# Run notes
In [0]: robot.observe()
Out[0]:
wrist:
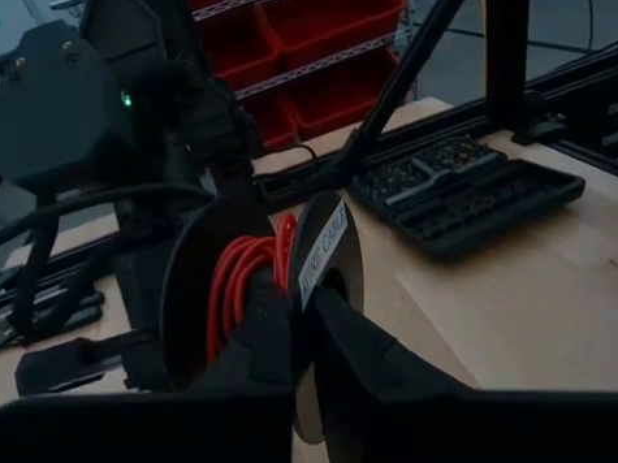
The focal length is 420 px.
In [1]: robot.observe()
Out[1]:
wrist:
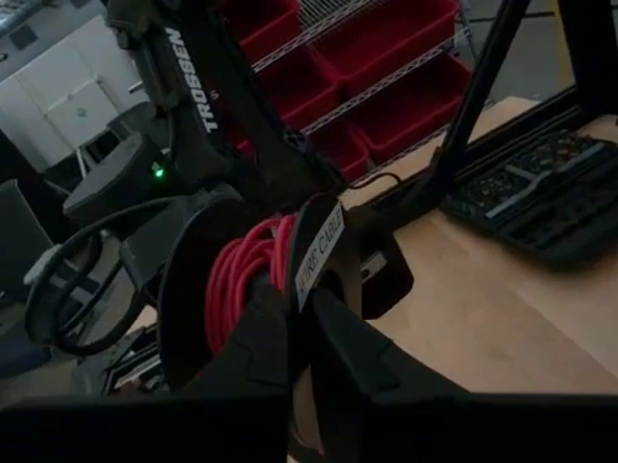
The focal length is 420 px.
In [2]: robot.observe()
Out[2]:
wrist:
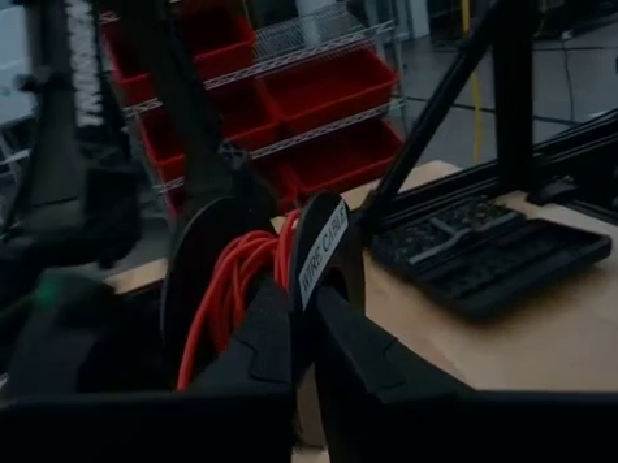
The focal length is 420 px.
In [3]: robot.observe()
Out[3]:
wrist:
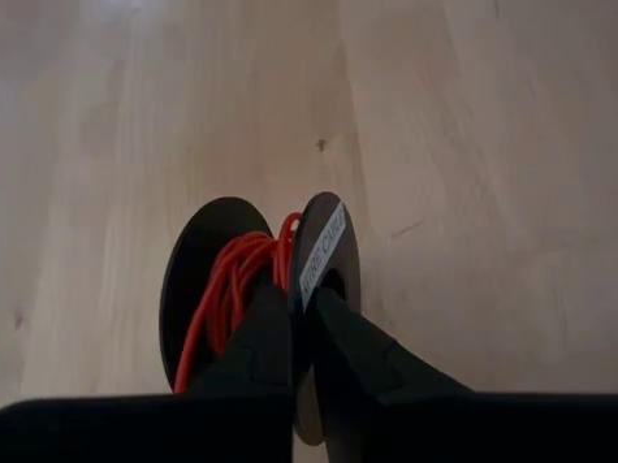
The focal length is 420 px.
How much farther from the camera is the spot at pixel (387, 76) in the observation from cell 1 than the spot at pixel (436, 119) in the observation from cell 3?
1.784 m
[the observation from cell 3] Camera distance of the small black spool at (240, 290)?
0.111 m
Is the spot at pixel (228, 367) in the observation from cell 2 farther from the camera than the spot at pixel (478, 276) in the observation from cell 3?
no
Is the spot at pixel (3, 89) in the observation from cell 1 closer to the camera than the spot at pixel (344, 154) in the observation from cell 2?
no
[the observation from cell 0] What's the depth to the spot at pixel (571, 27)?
2.864 m
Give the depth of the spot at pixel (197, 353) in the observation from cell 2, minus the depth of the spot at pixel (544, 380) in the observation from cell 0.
-0.181 m
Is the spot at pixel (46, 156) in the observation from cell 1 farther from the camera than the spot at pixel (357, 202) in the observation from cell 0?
yes
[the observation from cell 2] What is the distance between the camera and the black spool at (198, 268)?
0.121 m
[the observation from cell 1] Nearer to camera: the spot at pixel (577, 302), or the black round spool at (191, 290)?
the black round spool at (191, 290)
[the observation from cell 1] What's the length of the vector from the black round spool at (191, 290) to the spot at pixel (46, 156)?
5.133 m
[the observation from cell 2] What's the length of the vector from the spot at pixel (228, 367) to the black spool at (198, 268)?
0.062 m
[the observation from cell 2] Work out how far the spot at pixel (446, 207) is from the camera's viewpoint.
0.555 m
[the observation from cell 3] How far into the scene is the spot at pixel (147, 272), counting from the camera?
0.184 m
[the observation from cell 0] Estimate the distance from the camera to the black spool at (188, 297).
0.119 m
